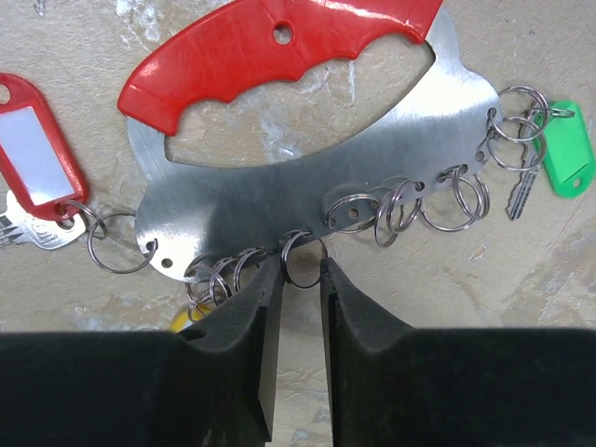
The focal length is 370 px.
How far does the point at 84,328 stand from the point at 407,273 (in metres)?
0.140

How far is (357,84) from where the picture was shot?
136 millimetres

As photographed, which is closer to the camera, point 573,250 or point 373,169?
point 373,169

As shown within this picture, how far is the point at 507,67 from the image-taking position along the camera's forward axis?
0.146m

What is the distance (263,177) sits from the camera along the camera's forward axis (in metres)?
0.139

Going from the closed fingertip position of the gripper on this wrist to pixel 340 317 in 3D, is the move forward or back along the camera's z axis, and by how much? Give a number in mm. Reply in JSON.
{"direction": "back", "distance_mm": 62}

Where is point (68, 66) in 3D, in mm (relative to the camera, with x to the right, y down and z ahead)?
(-76, -52, 116)

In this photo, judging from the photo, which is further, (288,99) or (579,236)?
(579,236)

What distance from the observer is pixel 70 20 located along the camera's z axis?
11.2 centimetres

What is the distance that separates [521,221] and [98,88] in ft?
0.606

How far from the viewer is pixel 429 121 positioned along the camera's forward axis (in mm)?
146

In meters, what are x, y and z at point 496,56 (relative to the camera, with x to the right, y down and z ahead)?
(0.077, -0.068, 0.144)

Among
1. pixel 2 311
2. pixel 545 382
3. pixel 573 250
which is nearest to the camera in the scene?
pixel 545 382

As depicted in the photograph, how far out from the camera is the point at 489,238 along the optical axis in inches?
6.77

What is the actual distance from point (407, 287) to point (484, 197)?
0.175ft

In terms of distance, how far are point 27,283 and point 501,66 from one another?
203mm

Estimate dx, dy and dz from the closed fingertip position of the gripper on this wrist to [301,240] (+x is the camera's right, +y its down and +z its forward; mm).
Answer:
(0, -11, 0)

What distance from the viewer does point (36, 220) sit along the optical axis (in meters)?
0.128

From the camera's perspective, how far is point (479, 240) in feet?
0.562

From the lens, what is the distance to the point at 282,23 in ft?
0.398

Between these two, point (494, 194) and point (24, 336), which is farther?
point (494, 194)

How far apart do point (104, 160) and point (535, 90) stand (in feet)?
0.563

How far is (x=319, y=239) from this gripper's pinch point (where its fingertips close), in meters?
0.014

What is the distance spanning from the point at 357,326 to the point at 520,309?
0.154 meters

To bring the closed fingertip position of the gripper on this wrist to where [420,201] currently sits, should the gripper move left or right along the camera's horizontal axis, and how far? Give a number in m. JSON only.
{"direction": "right", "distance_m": 0.051}

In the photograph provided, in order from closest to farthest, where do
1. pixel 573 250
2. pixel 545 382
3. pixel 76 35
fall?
pixel 545 382 < pixel 76 35 < pixel 573 250

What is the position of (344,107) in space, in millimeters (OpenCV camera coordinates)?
(15, -46, 138)
